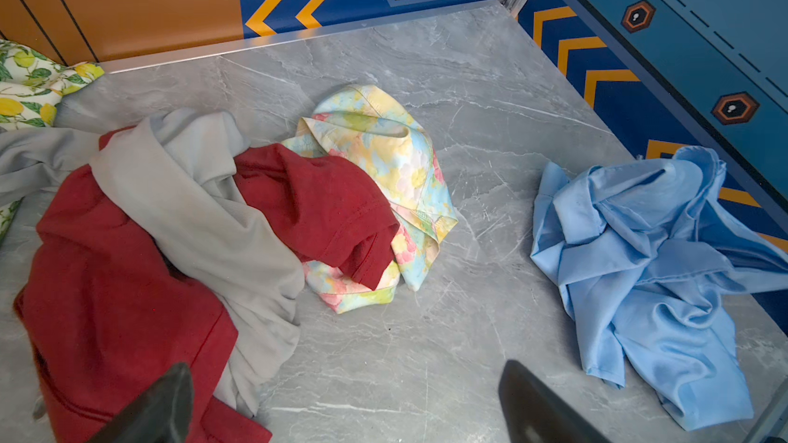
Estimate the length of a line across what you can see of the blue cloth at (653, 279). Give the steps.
Real size ≈ 27.1 cm
Opposite edges: (608, 383), (711, 149)
Size in the image = √((711 − 608)² + (383 − 149)²) = 256 px
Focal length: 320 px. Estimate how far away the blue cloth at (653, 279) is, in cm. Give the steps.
Depth = focal length × real size ÷ size in the image = 320 × 27.1 ÷ 256 = 33.9 cm
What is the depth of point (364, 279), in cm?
30.8
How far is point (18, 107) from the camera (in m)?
0.333
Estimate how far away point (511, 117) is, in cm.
52.6
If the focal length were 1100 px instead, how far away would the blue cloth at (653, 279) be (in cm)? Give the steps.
Depth = focal length × real size ÷ size in the image = 1100 × 27.1 ÷ 256 = 116.4 cm
